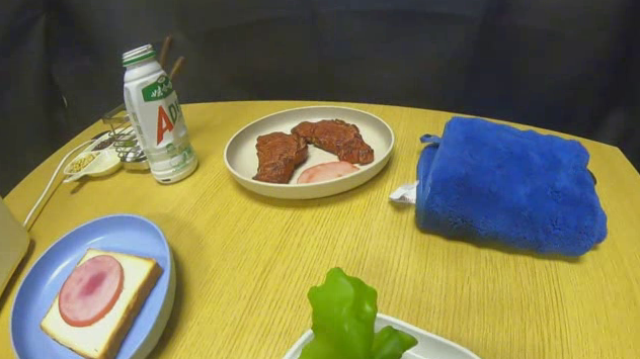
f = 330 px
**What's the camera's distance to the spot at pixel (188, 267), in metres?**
0.277 m

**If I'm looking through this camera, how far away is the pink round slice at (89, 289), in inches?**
9.0 in

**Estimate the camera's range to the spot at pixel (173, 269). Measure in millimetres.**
247 mm

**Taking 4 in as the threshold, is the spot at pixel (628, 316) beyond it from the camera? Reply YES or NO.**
YES

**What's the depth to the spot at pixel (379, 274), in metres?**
0.252 m

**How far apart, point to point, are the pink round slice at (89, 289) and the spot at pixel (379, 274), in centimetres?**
25.9 cm

